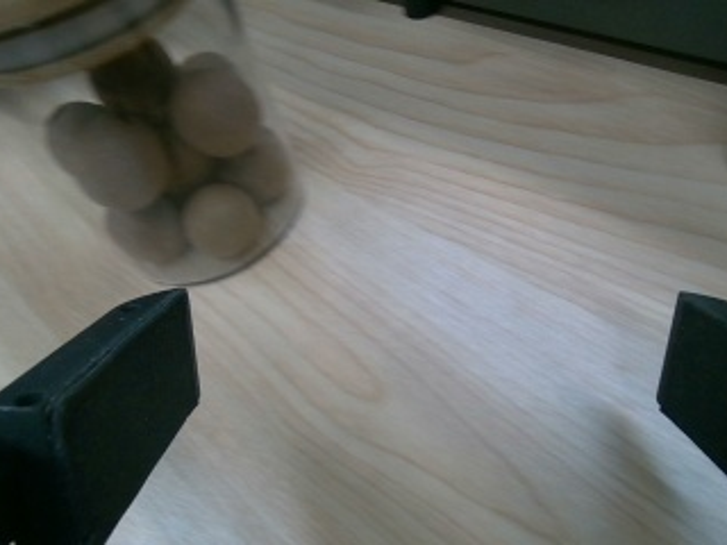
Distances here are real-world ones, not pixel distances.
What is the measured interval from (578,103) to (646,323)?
0.257ft

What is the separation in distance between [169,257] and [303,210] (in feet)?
0.126

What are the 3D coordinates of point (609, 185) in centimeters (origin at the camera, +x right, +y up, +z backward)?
(6.5, 2.3, -12.7)

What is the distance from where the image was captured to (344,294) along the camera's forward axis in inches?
4.77

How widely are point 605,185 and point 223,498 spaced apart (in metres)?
0.117

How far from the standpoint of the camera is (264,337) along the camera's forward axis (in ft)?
0.385

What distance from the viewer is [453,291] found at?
4.54 inches

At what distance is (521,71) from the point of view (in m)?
0.163

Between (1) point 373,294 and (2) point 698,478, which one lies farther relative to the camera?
(1) point 373,294

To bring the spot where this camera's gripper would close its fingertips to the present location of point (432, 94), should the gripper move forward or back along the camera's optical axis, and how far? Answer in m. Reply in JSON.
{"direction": "forward", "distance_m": 0.052}

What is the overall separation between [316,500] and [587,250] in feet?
0.269

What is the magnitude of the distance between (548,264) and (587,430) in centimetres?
4.0

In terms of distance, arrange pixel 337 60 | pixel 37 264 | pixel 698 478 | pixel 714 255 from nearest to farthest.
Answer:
pixel 698 478
pixel 714 255
pixel 37 264
pixel 337 60

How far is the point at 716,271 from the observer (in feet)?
0.350

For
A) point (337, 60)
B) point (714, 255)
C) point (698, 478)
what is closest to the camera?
point (698, 478)

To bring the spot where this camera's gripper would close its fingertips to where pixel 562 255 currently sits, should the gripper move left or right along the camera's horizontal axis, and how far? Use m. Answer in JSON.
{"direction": "right", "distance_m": 0.034}

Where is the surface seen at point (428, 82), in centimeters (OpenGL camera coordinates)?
(2.2, 6.5, -16.9)

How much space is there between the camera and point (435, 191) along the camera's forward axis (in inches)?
5.38

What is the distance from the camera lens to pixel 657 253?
0.369ft

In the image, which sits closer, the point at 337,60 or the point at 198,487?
the point at 198,487

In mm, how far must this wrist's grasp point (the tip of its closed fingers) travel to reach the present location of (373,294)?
13

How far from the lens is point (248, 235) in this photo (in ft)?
0.413

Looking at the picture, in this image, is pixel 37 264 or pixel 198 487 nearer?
pixel 198 487

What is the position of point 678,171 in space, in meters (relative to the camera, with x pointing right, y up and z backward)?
(0.083, 0.027, -0.127)

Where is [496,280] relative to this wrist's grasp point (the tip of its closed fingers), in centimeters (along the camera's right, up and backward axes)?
(1.8, 0.5, -0.3)

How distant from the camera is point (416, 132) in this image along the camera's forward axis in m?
0.154

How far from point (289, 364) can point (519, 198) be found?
0.239 feet
